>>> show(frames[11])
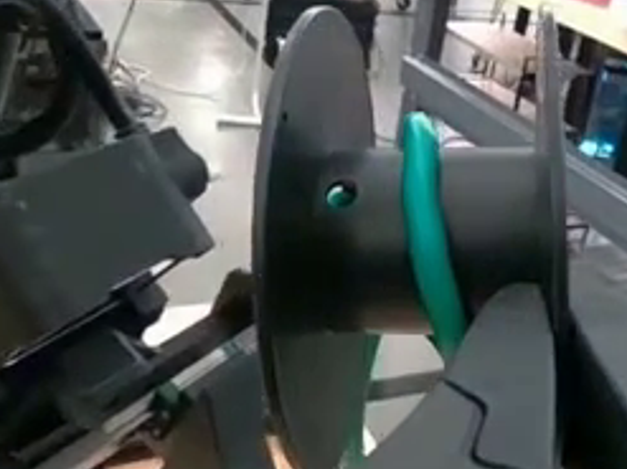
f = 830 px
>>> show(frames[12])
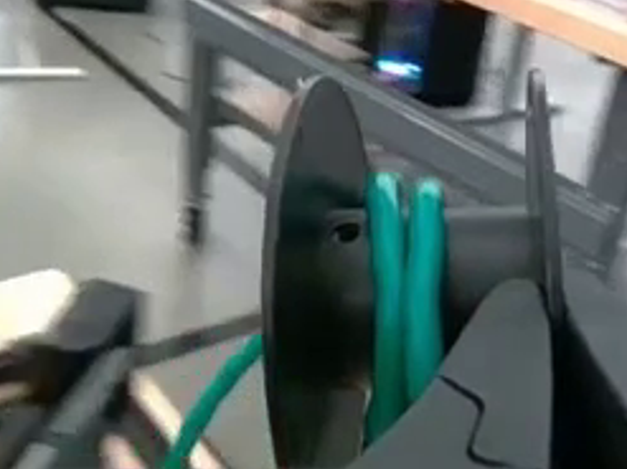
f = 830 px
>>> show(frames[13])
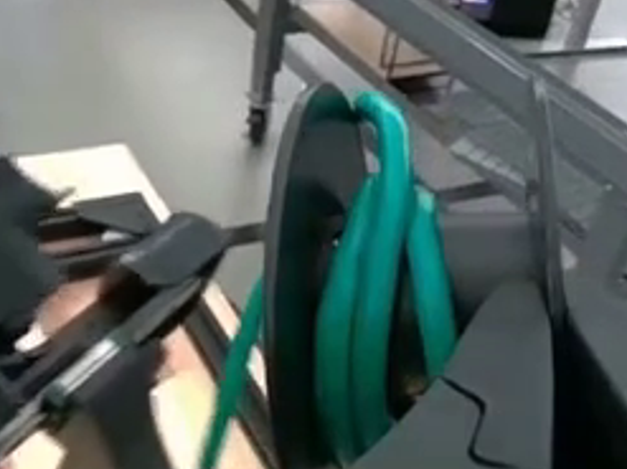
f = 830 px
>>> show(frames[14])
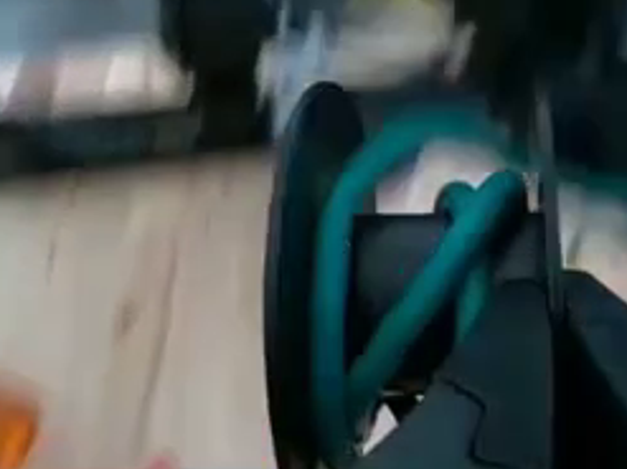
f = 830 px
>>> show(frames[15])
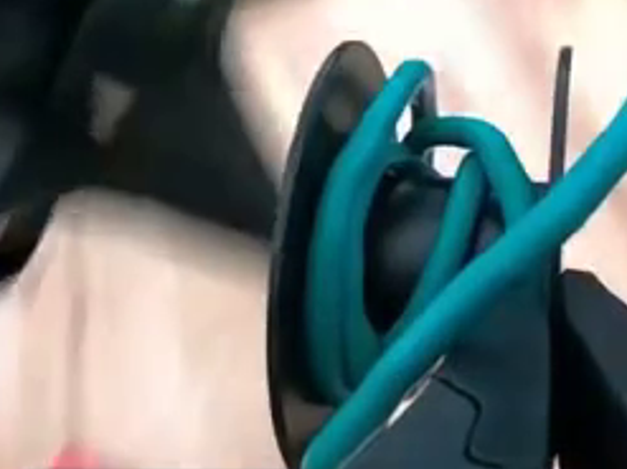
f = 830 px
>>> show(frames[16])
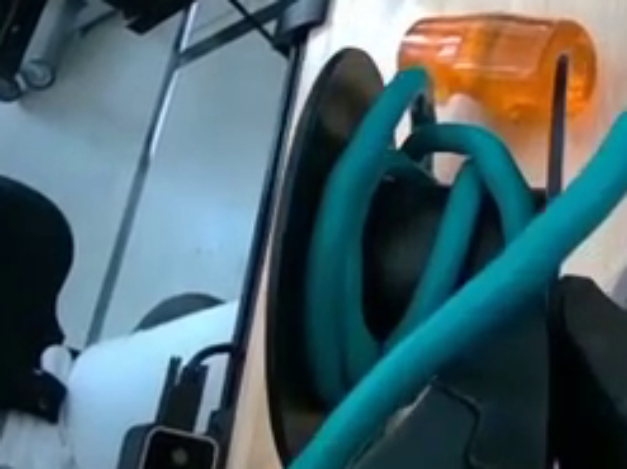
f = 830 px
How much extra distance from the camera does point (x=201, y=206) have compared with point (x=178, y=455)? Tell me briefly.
Something like 188.1cm.
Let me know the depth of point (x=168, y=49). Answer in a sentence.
That's 295.7cm.
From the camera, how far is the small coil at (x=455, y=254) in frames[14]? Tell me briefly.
Depth: 11.0cm.
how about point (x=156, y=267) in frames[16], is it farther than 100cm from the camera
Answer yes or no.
Yes.
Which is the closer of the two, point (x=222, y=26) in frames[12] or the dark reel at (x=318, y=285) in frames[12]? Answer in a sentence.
The dark reel at (x=318, y=285) in frames[12] is closer to the camera.
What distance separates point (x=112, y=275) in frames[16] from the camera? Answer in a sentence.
I'd say 260.9cm.
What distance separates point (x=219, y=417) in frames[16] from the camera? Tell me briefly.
Around 51.4cm.
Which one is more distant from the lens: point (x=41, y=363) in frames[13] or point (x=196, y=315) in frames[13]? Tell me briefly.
Looks like point (x=196, y=315) in frames[13].
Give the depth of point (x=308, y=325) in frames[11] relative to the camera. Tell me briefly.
Looks like 12.0cm.
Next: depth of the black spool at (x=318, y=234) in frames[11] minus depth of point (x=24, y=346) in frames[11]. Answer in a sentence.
My estimate is -7.8cm.
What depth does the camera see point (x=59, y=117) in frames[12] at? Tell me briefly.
309.3cm, roughly.
